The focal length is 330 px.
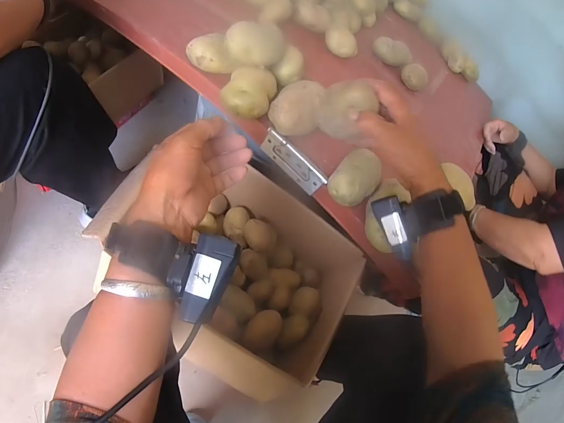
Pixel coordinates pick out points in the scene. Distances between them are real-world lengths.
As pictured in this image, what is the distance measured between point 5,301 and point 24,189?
28.9cm

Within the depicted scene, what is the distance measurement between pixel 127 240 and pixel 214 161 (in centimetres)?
13.6

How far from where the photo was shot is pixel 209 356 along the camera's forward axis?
48.8 centimetres

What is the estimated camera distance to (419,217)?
0.314m

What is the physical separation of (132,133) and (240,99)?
576 millimetres

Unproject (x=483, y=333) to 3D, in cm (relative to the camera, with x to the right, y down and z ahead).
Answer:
(19.1, 10.2, 24.9)

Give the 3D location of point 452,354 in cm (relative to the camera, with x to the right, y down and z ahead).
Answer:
(16.4, 12.4, 25.7)

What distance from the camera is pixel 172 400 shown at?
0.294 metres

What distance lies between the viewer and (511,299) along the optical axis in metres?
0.493

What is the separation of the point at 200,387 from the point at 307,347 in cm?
29.1

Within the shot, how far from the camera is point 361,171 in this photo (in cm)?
40.7

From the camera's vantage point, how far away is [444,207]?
290 millimetres

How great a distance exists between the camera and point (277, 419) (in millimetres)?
679

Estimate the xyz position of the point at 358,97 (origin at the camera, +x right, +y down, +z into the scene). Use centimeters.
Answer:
(7.8, -11.4, 31.0)

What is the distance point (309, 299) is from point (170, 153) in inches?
18.89

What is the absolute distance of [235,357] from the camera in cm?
48.0

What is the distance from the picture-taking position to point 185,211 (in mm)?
256
